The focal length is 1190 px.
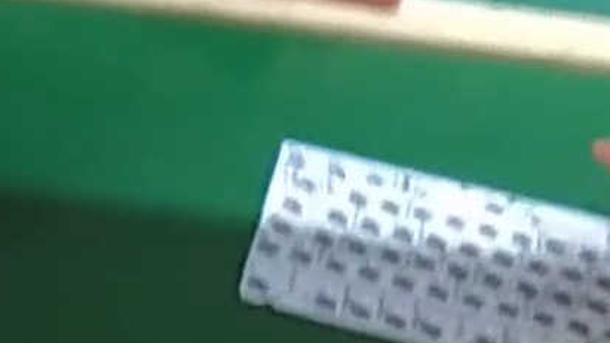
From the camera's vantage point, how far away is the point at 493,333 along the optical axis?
2.121ft

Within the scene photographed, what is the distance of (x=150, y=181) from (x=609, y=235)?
39.9cm

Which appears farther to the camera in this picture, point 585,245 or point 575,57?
point 575,57

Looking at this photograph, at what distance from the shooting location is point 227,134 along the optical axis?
3.134ft

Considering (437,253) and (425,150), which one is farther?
(425,150)

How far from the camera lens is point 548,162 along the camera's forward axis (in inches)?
39.22

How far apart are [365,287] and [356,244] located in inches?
1.26

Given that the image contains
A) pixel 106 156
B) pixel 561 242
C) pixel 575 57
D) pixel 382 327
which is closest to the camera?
pixel 382 327

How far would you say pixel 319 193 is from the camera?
702 mm

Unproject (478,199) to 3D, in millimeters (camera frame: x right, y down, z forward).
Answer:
(102, 16, 716)

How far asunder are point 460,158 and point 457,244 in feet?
1.003

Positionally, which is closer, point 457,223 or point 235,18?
point 457,223

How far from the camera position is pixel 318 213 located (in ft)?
2.262

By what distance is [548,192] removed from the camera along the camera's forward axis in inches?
39.28

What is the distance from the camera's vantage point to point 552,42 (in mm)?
839

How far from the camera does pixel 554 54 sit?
84.1cm

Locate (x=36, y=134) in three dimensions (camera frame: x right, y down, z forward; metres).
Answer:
(-0.214, -0.030, 0.934)

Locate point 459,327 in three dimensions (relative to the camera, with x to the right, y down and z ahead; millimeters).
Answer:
(81, 83, 645)

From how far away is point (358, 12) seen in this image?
845 mm

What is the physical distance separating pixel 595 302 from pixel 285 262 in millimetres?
172

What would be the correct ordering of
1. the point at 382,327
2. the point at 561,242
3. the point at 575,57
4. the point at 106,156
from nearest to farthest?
the point at 382,327 < the point at 561,242 < the point at 575,57 < the point at 106,156

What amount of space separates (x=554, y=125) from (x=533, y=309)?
36.0 cm

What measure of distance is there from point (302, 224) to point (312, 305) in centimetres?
5.9
